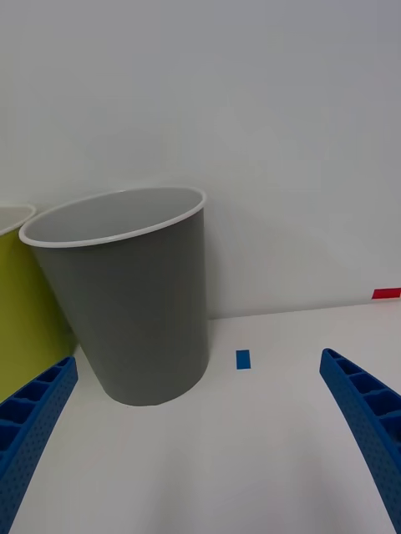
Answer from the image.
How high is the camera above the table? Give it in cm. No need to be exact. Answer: 32 centimeters.
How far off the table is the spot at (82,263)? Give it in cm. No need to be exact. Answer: 21 centimeters.
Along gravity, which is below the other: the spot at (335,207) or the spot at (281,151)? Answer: The spot at (335,207).
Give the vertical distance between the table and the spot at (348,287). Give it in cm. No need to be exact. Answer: 3 centimeters.
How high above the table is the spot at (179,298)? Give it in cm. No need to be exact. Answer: 14 centimeters.
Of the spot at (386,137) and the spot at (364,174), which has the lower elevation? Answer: The spot at (364,174).
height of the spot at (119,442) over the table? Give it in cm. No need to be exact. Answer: 0 centimeters.
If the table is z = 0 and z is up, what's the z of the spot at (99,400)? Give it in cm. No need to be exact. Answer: 0 centimeters.
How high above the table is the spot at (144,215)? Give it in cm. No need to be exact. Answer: 19 centimeters.
